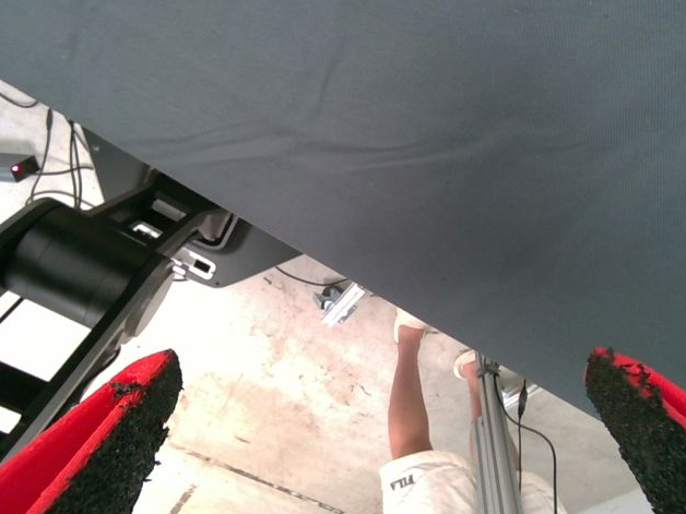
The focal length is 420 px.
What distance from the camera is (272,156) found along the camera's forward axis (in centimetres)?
23.0

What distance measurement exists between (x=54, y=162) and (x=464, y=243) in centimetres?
149.1

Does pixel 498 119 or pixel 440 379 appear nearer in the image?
pixel 498 119

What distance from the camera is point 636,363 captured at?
83mm

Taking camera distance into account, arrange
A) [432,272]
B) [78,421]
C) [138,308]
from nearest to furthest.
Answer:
[78,421]
[432,272]
[138,308]

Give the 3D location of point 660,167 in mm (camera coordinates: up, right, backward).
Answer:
(44, 156, -202)

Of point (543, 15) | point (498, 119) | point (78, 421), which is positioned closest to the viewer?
point (78, 421)

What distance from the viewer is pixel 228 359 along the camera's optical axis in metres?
1.724

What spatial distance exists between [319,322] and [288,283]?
0.662 feet

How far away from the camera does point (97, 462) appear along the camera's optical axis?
0.067 m

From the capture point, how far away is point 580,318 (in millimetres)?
259

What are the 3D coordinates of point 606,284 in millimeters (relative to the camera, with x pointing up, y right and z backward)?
(-16, 155, -243)

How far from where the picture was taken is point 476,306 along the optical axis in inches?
10.54

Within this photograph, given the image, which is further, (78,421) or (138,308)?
(138,308)

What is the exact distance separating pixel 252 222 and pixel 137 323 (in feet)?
1.123

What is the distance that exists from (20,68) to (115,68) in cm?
5.4

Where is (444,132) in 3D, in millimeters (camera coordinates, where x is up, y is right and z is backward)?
(63, 51, -209)

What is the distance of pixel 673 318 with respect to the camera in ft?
0.813

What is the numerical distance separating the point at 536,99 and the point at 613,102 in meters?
0.034

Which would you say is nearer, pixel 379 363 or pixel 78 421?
pixel 78 421

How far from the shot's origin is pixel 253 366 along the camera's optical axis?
1.730m

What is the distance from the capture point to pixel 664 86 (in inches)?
7.18

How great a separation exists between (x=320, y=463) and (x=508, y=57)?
87.00 inches
